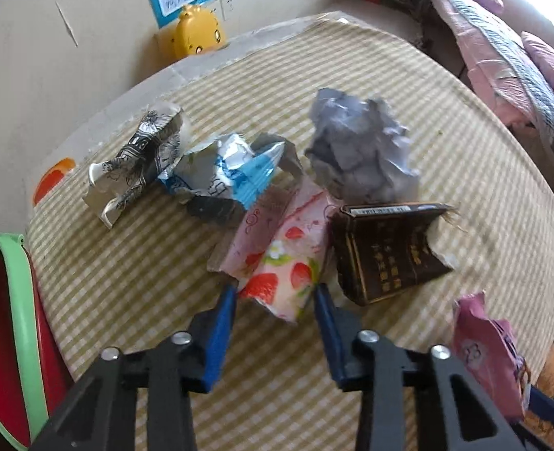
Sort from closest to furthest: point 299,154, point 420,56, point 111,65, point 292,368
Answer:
1. point 292,368
2. point 299,154
3. point 420,56
4. point 111,65

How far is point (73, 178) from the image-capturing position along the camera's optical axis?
6.77 inches

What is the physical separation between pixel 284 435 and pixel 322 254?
11.5 cm

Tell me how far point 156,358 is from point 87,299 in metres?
0.12

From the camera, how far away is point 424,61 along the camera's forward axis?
242mm

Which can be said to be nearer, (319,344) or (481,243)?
(319,344)

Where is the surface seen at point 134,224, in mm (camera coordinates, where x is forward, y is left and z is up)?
(157, 103, 1)

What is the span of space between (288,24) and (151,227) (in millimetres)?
314

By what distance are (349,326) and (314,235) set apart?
1.99 inches

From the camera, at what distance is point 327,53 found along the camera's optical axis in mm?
231

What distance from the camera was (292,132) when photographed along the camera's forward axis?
186mm

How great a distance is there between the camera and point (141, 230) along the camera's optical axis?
15.5 centimetres

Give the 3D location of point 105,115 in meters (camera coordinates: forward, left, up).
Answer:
(0.202, 0.185, 0.120)

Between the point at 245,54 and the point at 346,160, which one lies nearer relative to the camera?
the point at 346,160

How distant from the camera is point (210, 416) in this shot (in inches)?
4.49

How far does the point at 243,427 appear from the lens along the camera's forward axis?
0.11 m

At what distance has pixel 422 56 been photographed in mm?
246

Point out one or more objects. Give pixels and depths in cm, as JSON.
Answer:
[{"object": "blue-white wrapper", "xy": [226, 173], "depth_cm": 11.2}, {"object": "strawberry-print wrapper", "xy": [282, 253], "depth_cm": 11.5}, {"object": "checked table", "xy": [157, 257], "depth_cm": 14.9}, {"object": "black-white crushed cup", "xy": [137, 161], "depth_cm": 13.9}, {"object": "crumpled grey paper ball", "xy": [358, 157], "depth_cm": 12.8}, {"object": "dark brown carton", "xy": [390, 249], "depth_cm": 12.2}]
